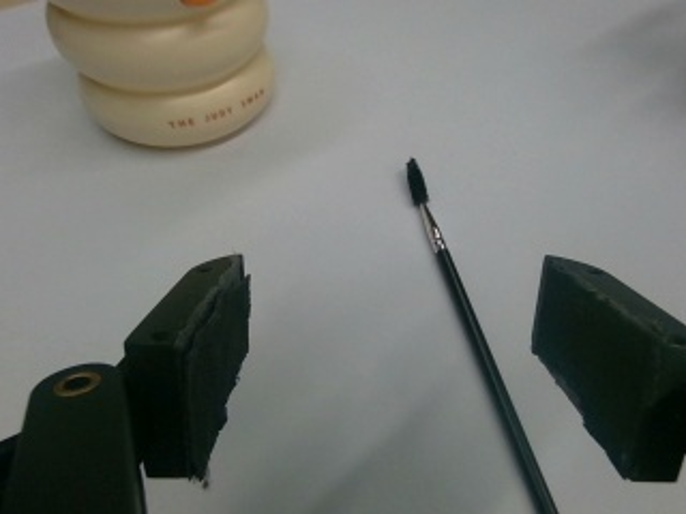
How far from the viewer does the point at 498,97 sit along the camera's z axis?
11.29 inches

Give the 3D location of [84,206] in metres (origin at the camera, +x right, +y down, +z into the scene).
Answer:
(-0.123, -0.024, 0.224)

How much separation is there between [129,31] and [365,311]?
0.15 meters

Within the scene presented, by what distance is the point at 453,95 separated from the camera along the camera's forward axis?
287 millimetres

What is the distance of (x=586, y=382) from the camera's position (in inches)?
3.30

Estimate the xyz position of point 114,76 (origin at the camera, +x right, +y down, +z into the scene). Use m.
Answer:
(-0.101, -0.080, 0.206)

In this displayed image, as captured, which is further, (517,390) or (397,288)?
(397,288)

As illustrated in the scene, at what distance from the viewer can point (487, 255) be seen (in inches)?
8.33

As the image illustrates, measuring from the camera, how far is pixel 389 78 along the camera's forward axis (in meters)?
0.30

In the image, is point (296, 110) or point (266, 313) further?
point (296, 110)

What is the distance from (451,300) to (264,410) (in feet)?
0.29

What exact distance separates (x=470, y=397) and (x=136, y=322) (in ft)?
0.44

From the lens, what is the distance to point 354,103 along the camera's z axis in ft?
0.92

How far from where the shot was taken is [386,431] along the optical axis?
164 millimetres

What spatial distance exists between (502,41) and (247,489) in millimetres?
325

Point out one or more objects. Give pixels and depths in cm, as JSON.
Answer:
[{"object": "brush", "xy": [470, 326], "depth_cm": 18.7}]

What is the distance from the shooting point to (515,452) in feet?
0.53

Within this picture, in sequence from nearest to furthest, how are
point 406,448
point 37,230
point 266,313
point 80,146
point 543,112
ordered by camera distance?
point 406,448, point 266,313, point 37,230, point 80,146, point 543,112
